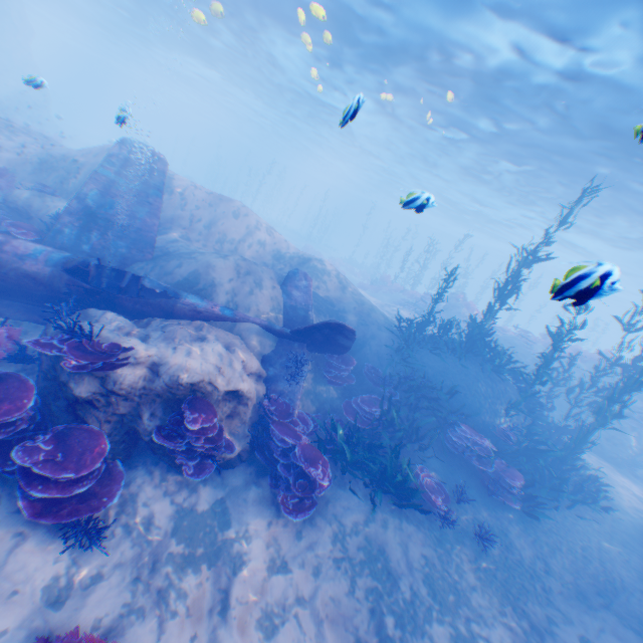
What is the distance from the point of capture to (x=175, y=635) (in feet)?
15.2

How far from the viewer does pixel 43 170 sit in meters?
13.0

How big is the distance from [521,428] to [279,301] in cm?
943

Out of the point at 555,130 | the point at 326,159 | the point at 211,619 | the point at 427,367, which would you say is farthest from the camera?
the point at 326,159

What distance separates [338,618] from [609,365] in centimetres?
1175

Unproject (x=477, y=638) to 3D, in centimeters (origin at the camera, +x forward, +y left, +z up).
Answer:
(593, -288, -584)

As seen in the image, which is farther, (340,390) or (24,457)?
(340,390)

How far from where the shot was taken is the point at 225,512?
6.46 meters

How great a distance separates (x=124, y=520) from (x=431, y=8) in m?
18.1

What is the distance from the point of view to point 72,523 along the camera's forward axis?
202 inches

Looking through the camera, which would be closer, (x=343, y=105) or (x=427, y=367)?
(x=427, y=367)

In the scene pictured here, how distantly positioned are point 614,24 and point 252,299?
1324 centimetres

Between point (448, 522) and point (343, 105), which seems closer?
point (448, 522)

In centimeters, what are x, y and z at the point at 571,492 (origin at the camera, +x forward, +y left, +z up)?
(987, -766, -526)

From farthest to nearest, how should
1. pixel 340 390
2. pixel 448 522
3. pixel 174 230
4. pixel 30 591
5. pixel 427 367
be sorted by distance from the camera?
pixel 174 230 → pixel 427 367 → pixel 340 390 → pixel 448 522 → pixel 30 591

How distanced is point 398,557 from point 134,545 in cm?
517

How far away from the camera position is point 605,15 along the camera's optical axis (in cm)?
924

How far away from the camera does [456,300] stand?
2319 centimetres

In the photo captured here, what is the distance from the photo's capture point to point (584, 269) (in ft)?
10.2

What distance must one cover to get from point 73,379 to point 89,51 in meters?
84.4

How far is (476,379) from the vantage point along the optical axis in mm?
11195

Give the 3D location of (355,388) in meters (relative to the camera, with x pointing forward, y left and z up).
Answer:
(10.70, -1.12, -2.22)

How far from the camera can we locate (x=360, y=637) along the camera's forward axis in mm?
5645
